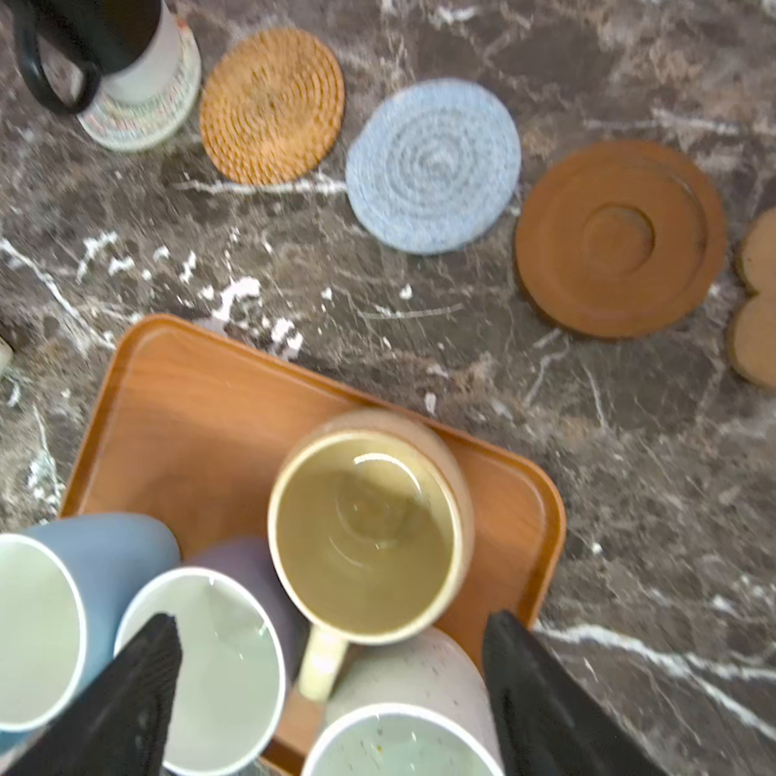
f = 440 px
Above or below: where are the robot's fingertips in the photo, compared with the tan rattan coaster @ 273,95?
below
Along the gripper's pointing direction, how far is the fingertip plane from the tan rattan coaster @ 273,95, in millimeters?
about 298 mm
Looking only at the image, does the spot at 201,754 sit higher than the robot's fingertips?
no
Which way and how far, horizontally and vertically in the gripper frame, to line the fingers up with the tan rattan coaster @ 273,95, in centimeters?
left 3.4 cm, up 12.2 cm
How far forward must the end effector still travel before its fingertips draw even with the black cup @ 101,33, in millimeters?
about 264 mm
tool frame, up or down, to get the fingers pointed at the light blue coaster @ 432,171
up
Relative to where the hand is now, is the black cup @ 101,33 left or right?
left
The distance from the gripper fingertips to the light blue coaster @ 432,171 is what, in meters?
about 0.266 m
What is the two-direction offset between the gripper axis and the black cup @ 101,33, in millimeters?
left 133 mm, up 148 mm
